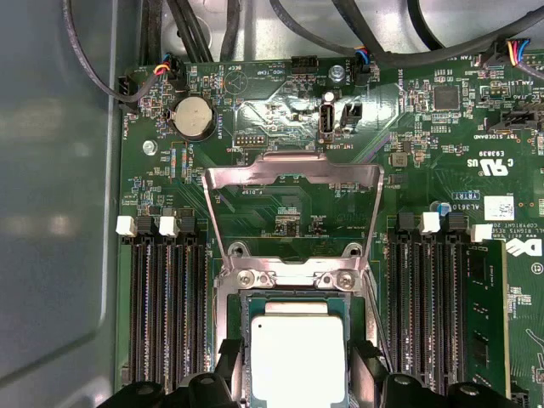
### Looking at this photo, what's the depth of the spot at (405,156)? Roughly is fine.
158 millimetres

### How far away from the viewer does the cpu @ (297,367) sit? Roughly is fine.
152 millimetres

### What is the direct line distance between the cpu @ (297,367) and the spot at (171,71)? Roughly is fine.
148 millimetres

